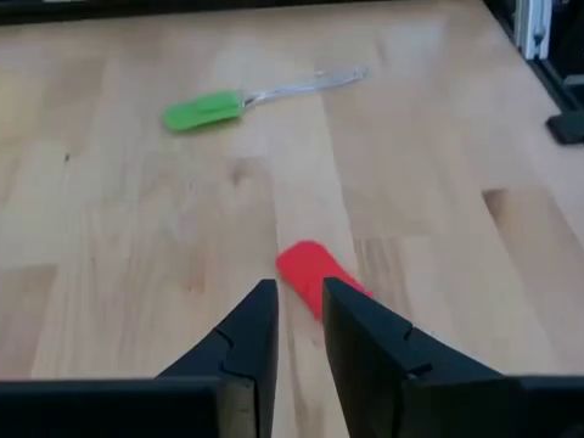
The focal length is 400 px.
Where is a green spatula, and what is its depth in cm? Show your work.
Position in the image: (222, 105)
Edges: (163, 120), (367, 70)
Apparent size = sqrt((367 - 163)**2 + (120 - 70)**2) = 210 px
Actual size ~ 17.9 cm
Depth = focal length * actual size / apparent size = 400 * 17.9 / 210 = 34.1 cm
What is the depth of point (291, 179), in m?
0.279
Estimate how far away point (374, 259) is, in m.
0.242
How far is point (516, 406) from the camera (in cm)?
3.6
